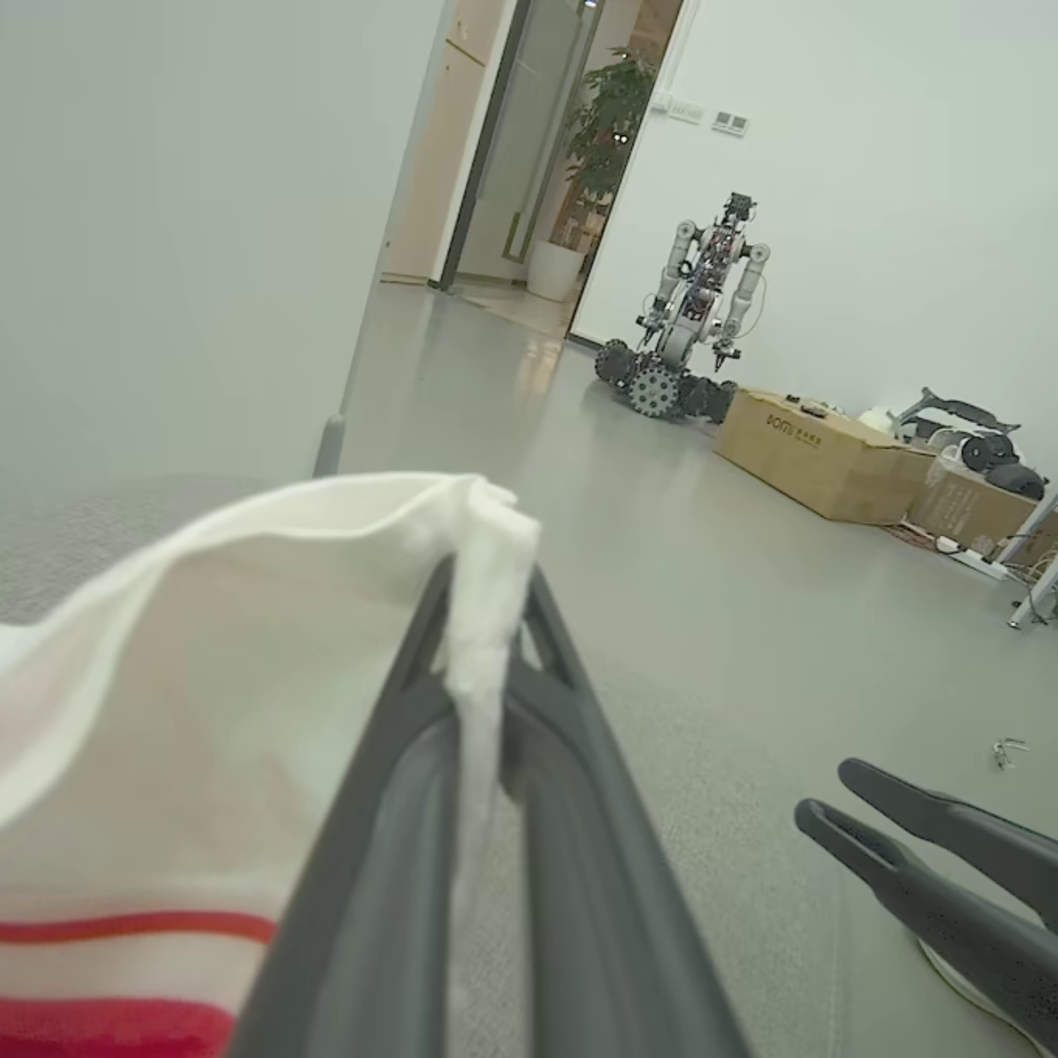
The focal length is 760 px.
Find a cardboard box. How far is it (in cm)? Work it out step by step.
Position in the image: (824, 460)
Opposite edges: (731, 413), (910, 503)
Span in the image = √((910 - 731)² + (503 - 413)²) = 200 px
Real span ≈ 62.0 cm
Depth = focal length × real span / span in the image = 760 × 62.0 / 200 = 235.6 cm
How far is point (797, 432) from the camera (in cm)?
237.6
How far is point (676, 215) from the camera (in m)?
3.176
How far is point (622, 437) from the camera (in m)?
2.509
